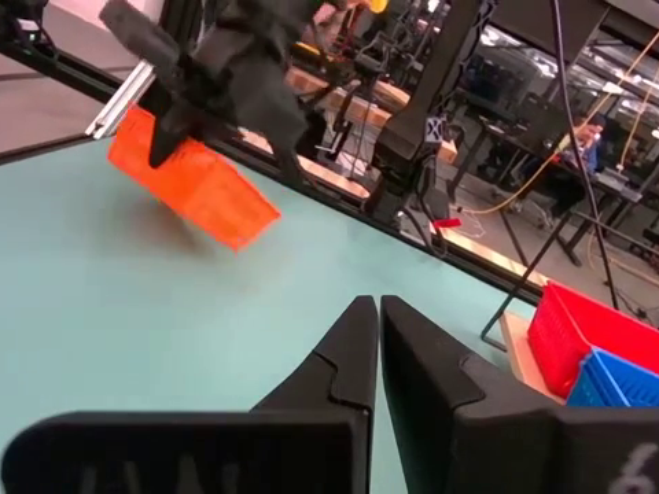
[INFO] distant one of point (398, 371), point (271, 236): Point (271, 236).
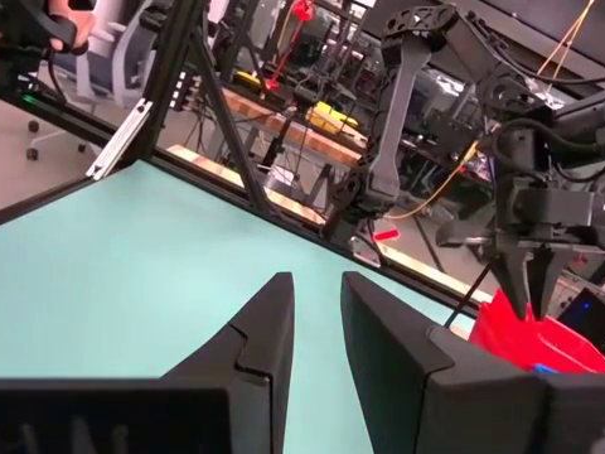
[INFO] distant one of point (453, 232), point (125, 187): Point (125, 187).
